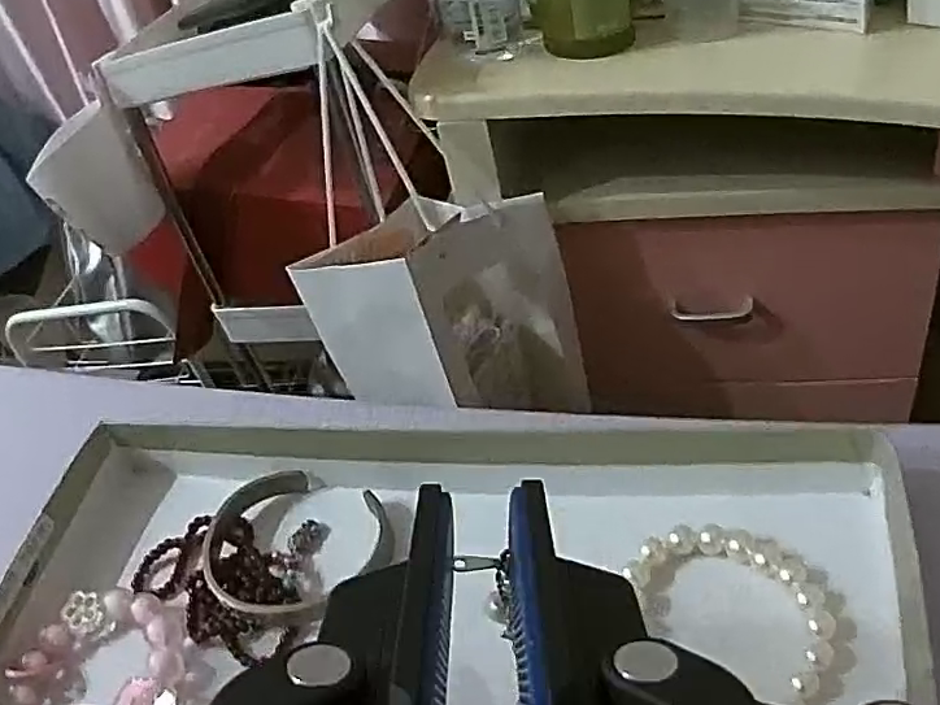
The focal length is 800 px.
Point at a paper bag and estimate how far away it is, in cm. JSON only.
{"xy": [444, 295], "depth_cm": 56.1}
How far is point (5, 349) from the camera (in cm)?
94.3
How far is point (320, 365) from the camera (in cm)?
72.0
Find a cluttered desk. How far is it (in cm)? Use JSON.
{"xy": [873, 73], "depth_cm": 47.9}
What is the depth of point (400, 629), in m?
0.083
